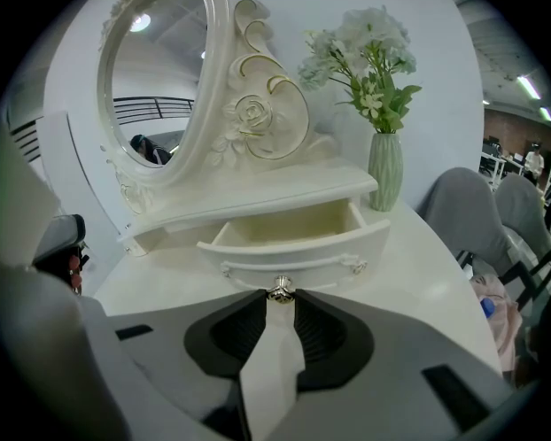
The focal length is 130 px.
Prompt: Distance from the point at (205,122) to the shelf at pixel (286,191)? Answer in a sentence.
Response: The actual distance between the shelf at pixel (286,191) and the point at (205,122) is close to 20.4 centimetres.

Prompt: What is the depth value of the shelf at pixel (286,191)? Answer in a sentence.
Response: The shelf at pixel (286,191) lies at roughly 13.4 centimetres from the camera.

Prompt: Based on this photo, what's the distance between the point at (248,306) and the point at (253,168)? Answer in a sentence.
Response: A straight line from the point at (248,306) to the point at (253,168) would be 22.4 centimetres long.

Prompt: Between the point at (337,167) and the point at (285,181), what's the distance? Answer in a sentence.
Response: Taking depth into account, the point at (337,167) and the point at (285,181) are 7.2 centimetres apart.

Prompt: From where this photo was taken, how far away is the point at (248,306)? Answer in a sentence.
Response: The image puts the point at (248,306) at a depth of 7.7 centimetres.

